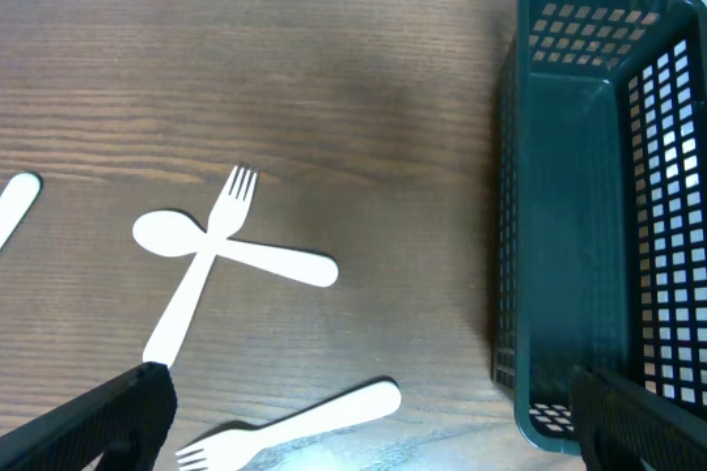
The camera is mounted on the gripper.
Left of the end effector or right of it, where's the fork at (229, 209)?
Left.

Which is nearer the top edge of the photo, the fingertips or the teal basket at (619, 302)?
The teal basket at (619, 302).

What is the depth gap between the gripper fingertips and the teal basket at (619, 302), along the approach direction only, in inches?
8 inches.

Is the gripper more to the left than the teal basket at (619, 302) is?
Yes.

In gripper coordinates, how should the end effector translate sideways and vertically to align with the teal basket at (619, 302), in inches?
8 inches to the right, 5 inches down.

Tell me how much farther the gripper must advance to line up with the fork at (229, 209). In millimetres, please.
235 millimetres.

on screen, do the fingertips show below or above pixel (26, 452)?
Above.

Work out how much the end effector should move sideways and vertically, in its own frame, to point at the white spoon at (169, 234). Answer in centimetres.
15 centimetres to the left, 7 centimetres down.

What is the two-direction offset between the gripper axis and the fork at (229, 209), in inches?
4 inches to the left, 2 inches down.

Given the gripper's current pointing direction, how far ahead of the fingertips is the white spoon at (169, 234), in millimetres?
221 millimetres.

